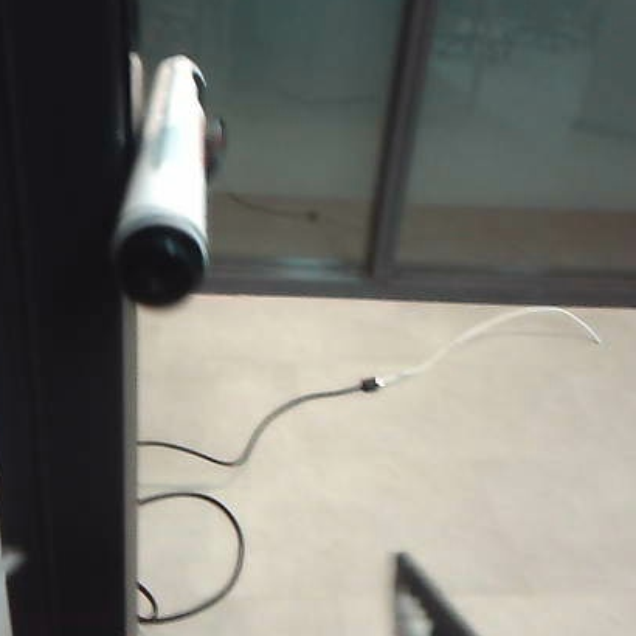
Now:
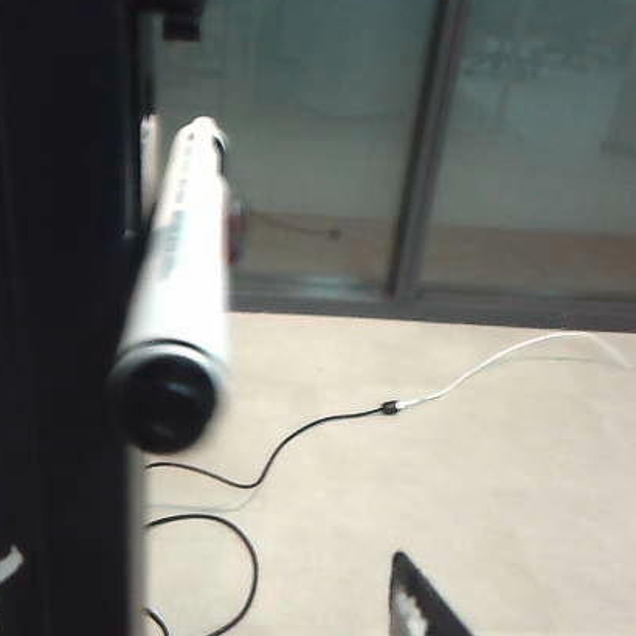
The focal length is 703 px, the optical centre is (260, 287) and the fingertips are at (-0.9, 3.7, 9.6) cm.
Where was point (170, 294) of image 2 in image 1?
[161, 181]
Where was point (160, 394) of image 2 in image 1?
[155, 254]
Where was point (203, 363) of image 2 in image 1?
[192, 234]
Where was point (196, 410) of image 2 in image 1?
[185, 272]
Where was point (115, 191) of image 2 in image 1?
[108, 91]
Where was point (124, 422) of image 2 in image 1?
[122, 274]
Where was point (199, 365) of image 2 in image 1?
[188, 234]
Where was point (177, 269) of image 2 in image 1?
[166, 163]
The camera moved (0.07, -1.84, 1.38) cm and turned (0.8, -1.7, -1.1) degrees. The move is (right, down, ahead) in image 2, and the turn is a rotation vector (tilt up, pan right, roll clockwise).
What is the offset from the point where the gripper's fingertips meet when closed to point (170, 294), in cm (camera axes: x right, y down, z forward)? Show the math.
In image 1: (161, 181)
Lens distortion: small
Corrected for the turn = (161, 181) rotated by (-0.8, 1.7, 1.1) degrees = (184, 190)
Parallax in y = 190 - 294 = -104 px
Pixels from centre = 190 - 287 = -97 px
Depth = (focal length * move down - pixels from centre * move ahead) / parallax = (703 * (-1.84) - (-97) * 1.38) / (-104) = (-1293.52 - (-133.86)) / (-104) = -1159.66 / (-104) = 11.2 cm
Right of the camera = (x - centre x) * depth / focal length = (170 - 260) * 11.2 / 703 = -1.4 cm
Down from the camera = (y - centre y) * depth / focal length = (294 - 287) * 11.2 / 703 = 0.1 cm
From the fingertips = (right, down, depth) - fingertips = (-1.4, 0.1, 11.2) - (-0.9, 3.7, 9.6) = (-0.5, -3.6, 1.6) cm
Between the fingers? no
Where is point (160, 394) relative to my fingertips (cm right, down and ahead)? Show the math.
In image 1: (155, 254)
Lens distortion: small
Corrected for the turn = (155, 254) rotated by (-0.8, 1.7, 1.1) degrees = (177, 262)
Parallax in y = 262 - 394 = -132 px
Pixels from centre = 262 - 287 = -25 px
Depth = (focal length * move down - pixels from centre * move ahead) / parallax = (703 * (-1.84) - (-25) * 1.38) / (-132) = (-1293.52 - (-34.5)) / (-132) = -1259.02 / (-132) = 9.5 cm
Right of the camera = (x - centre x) * depth / focal length = (160 - 260) * 9.5 / 703 = -1.4 cm
Down from the camera = (y - centre y) * depth / focal length = (394 - 287) * 9.5 / 703 = 1.4 cm
From the fingertips = (right, down, depth) - fingertips = (-1.4, 1.4, 9.5) - (-0.9, 3.7, 9.6) = (-0.5, -2.3, -0.1) cm
Between the fingers? no
